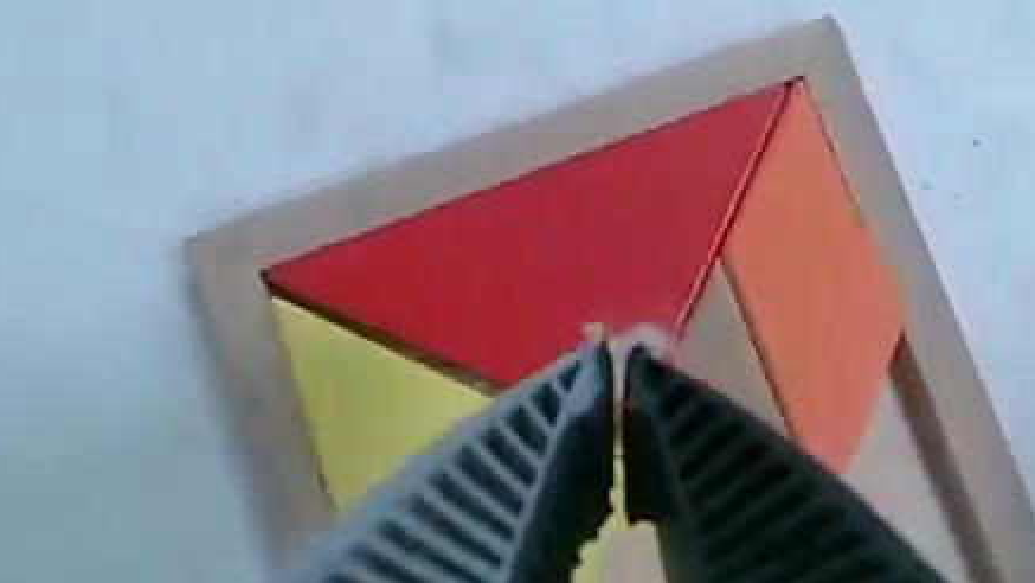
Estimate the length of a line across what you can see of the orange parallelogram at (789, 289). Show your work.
Real size: about 2.5 cm
Edges: (742, 310), (875, 252)
Apparent size = sqrt((875 - 742)^2 + (310 - 252)^2) = 145 px
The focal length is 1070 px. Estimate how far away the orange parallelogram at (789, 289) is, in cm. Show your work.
Distance = focal length * real size / apparent size = 1070 * 2.5 / 145 = 18.4 cm
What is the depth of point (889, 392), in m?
0.180
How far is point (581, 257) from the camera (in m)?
0.175
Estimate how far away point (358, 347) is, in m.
0.168
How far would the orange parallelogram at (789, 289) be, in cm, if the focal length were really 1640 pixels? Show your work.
Distance = focal length * real size / apparent size = 1640 * 2.5 / 145 = 28.3 cm
